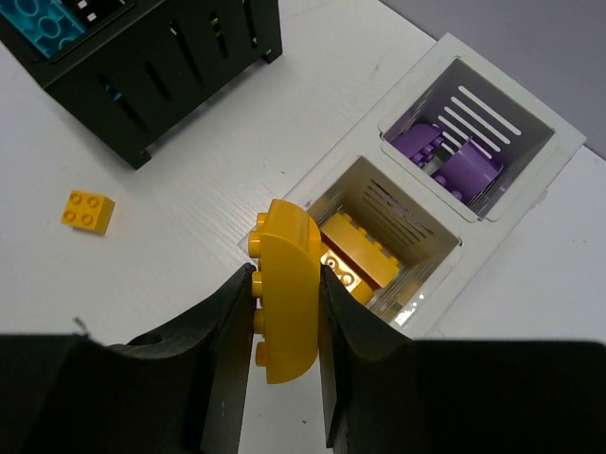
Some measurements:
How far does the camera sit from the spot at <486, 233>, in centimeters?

20.5 cm

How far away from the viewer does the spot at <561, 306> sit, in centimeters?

32.3 cm

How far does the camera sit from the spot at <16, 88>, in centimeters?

37.2 cm

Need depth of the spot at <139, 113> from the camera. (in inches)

11.6 in

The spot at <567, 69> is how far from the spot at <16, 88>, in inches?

20.4 in

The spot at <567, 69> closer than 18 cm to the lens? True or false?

false

